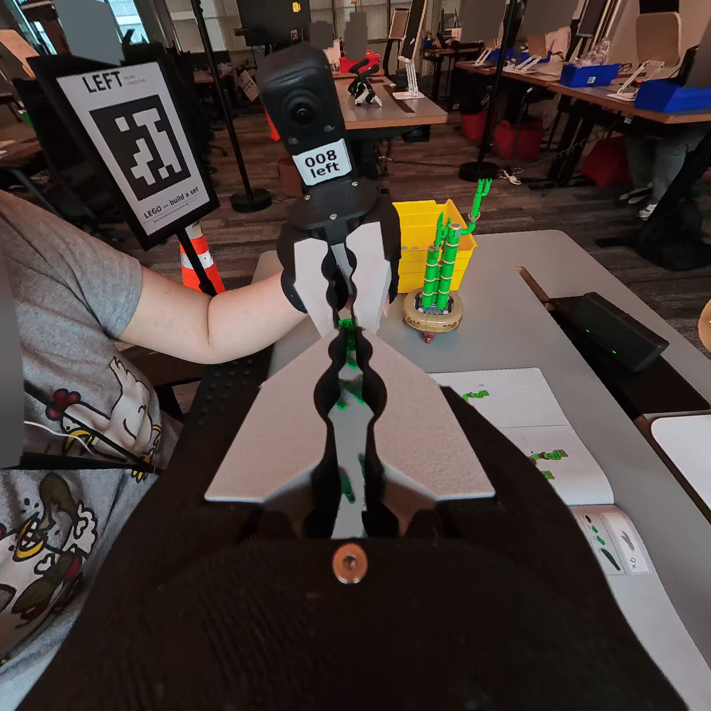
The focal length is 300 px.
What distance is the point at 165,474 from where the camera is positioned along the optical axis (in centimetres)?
6.9

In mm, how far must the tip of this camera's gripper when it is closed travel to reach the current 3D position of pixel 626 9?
7707

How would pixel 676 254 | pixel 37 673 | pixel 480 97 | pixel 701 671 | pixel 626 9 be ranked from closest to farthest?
pixel 701 671, pixel 37 673, pixel 676 254, pixel 480 97, pixel 626 9

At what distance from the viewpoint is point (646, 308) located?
1.760 feet

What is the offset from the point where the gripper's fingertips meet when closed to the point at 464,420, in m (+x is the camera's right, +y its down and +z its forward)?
(0.032, 0.031, -0.070)

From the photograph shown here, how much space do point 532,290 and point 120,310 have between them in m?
0.676

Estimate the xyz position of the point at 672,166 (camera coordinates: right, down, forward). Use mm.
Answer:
(2086, -1246, 1962)

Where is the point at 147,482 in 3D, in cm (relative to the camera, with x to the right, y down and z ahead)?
(-25.6, 15.6, 36.6)

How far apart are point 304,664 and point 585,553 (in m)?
0.052

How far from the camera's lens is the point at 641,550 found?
29.2 cm

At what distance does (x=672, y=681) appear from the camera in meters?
0.239

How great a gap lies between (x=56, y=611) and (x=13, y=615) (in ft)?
0.161

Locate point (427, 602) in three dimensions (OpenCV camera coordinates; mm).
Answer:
(11, 38, 46)

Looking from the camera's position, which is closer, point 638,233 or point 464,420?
point 464,420

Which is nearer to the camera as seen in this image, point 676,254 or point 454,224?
point 454,224

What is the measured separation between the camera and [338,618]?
0.044 metres

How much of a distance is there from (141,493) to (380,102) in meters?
1.968

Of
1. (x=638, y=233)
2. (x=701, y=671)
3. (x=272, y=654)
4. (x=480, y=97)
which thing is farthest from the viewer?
(x=480, y=97)

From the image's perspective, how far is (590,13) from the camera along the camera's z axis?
270.4 centimetres

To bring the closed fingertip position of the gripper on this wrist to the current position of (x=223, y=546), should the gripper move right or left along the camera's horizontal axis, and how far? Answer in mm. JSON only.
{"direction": "left", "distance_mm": 23}

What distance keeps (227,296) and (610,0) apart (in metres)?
7.996

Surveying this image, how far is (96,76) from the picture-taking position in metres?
0.509

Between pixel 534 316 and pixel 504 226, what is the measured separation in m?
2.115

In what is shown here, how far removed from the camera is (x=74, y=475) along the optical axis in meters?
0.301

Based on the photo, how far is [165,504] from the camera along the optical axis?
6.3 centimetres

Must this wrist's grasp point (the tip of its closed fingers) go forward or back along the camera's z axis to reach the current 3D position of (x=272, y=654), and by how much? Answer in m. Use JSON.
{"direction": "back", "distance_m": 0.112}

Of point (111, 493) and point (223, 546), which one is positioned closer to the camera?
point (223, 546)
